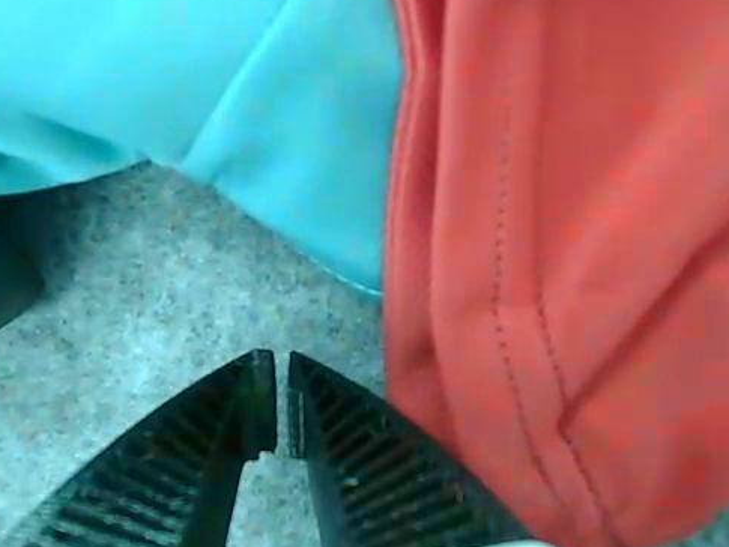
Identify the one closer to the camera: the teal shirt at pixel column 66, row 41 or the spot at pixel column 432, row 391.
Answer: The teal shirt at pixel column 66, row 41.
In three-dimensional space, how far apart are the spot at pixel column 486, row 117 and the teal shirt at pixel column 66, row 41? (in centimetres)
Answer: 6.2 cm.
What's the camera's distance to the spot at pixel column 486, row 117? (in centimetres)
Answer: 10.6 cm.
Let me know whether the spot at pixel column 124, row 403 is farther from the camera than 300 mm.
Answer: No.
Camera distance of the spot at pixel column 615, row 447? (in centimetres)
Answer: 11.6 cm.
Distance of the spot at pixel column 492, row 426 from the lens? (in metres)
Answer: 0.114 m.
